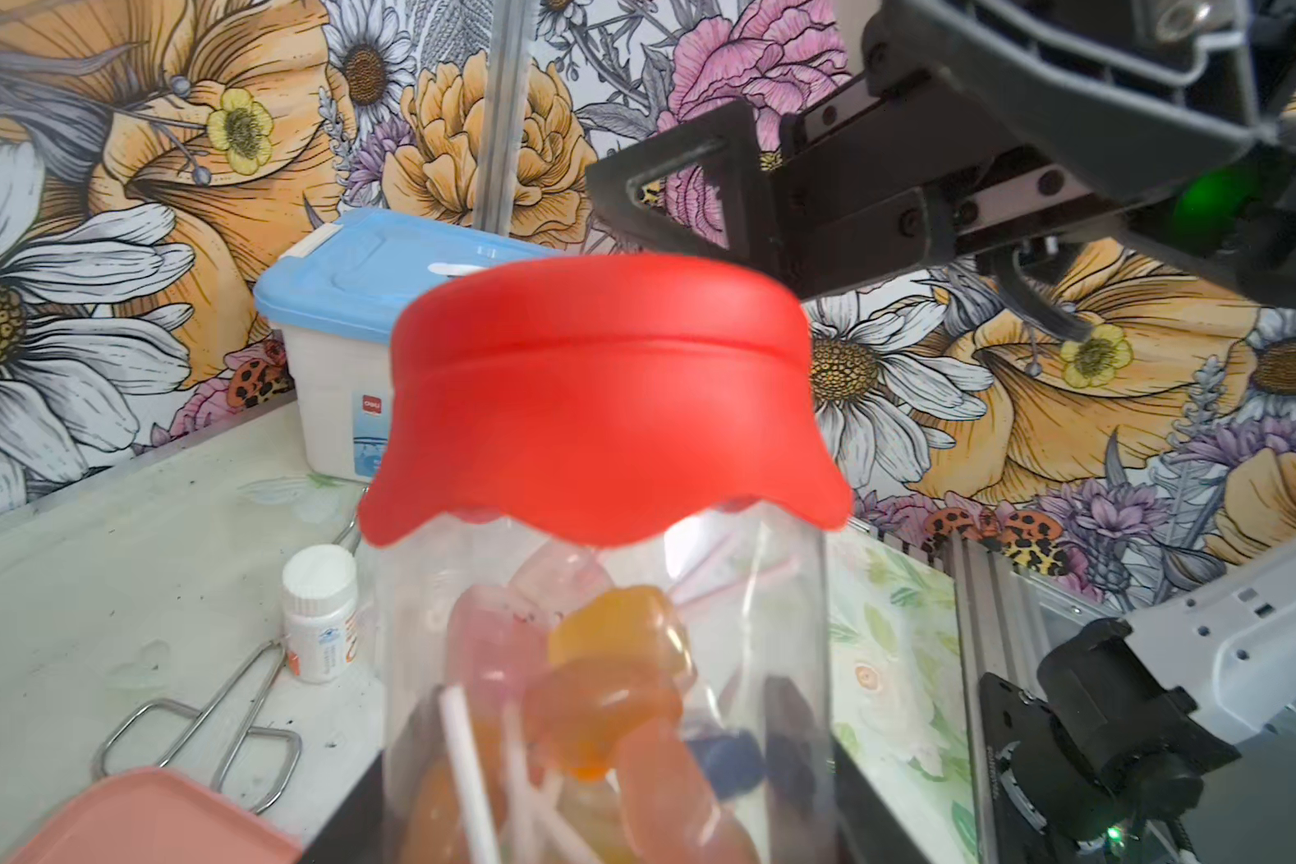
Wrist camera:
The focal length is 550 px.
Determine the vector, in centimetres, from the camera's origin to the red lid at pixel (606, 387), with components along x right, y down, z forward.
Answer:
-0.1, -0.2, 6.3
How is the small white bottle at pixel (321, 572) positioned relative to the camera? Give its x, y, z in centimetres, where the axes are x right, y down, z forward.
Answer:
-18.5, 10.0, 35.0
